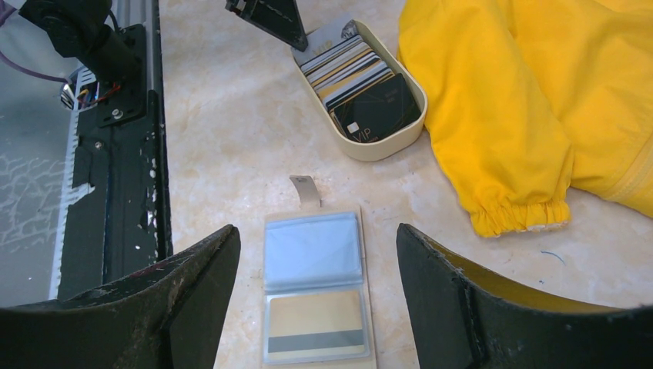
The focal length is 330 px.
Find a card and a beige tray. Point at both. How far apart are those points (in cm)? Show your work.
Card: pixel (339, 31), depth ~ 41.5 cm
Beige tray: pixel (373, 151), depth ~ 34.2 cm
Difference in the image plane ~ 16.2 cm
Depth difference = 41.5 - 34.2 = 7.3 cm
Straight-line distance = sqrt(difference in the image plane**2 + depth difference**2) = sqrt(16.2**2 + 7.3**2) = 17.8 cm
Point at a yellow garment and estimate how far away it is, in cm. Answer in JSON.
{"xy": [515, 77], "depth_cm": 30.7}
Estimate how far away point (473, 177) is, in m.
0.327
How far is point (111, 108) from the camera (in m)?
0.469
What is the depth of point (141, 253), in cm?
37.2
